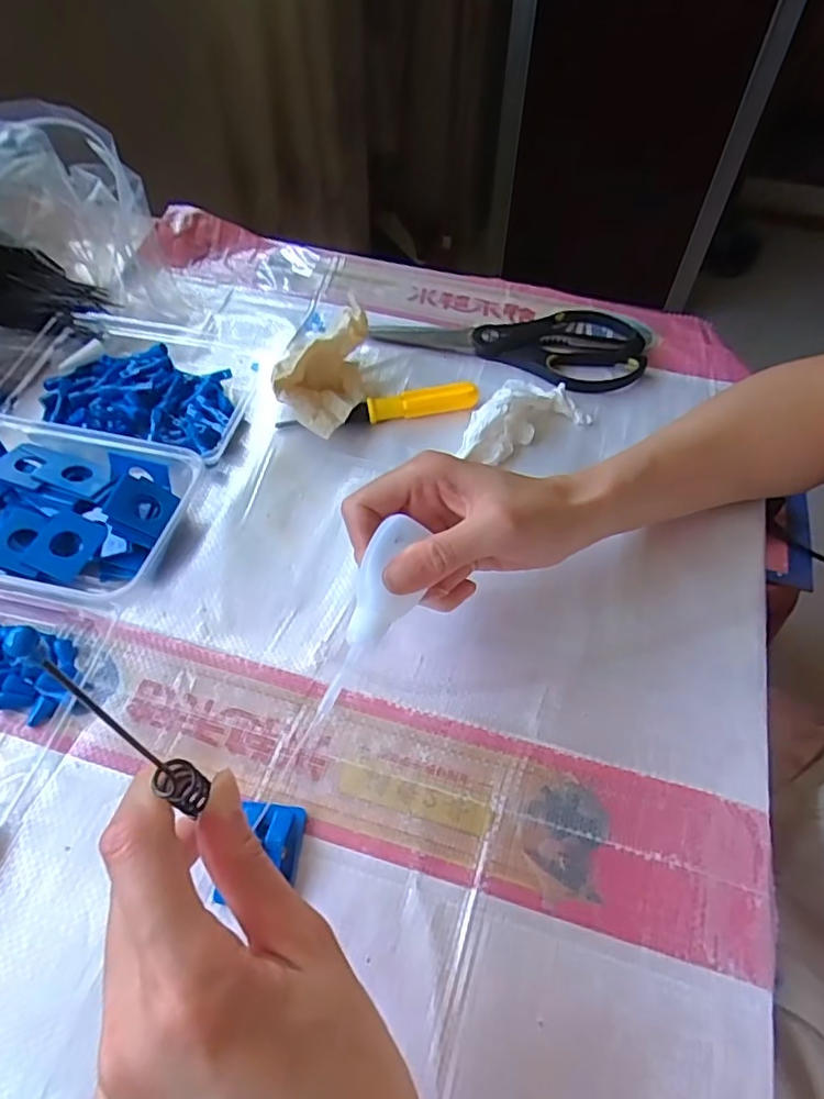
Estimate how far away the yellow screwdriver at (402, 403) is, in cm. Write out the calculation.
Edge pixels: (348, 415), (478, 394)
Actual size parallel to the image plane ≈ 9.4 cm
Apparent size = √((478 − 348)² + (415 − 394)²) = 132 px
Focal length ≈ 640 px
Distance = focal length × actual size ÷ apparent size = 640 × 9.4 ÷ 132 = 45.6 cm
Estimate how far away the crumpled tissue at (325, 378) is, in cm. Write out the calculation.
Edge pixels: (277, 401), (366, 317)
Actual size parallel to the image plane ≈ 8.7 cm
Apparent size = √((366 − 277)² + (401 − 317)²) = 122 px
Distance = focal length × actual size ÷ apparent size = 640 × 8.7 ÷ 122 = 45.6 cm
